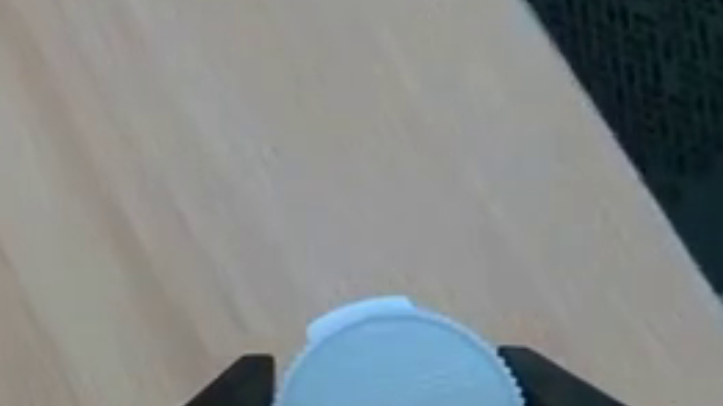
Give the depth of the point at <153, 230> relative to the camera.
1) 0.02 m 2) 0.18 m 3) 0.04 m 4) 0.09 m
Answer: 2
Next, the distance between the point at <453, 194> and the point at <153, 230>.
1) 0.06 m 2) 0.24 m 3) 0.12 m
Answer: 1
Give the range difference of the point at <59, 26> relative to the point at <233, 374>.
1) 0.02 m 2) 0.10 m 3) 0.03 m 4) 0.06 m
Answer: 2
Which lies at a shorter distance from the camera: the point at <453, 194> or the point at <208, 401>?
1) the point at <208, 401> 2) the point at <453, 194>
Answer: 1
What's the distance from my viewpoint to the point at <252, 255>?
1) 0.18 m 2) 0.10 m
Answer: 1
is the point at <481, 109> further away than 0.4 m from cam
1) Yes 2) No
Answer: 2
